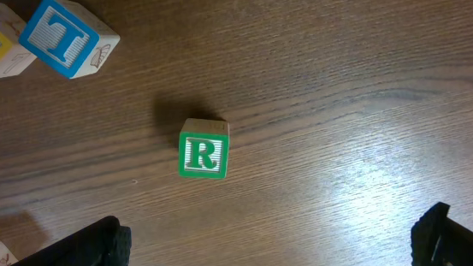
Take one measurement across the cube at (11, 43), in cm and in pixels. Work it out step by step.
Real size: about 3.7 cm
Edges: (11, 10), (11, 75)
Size in pixels = 75 - 10 = 65 px
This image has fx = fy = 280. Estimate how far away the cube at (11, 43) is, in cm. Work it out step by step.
Distance from the camera = focal length * real size / size in pixels = 280 * 3.7 / 65 = 15.9 cm
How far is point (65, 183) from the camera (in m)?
0.201
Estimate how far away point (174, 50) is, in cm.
18.1
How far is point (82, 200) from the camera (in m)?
0.207
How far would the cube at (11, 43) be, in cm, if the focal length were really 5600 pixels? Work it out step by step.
Distance from the camera = focal length * real size / size in pixels = 5600 * 3.7 / 65 = 318.8 cm
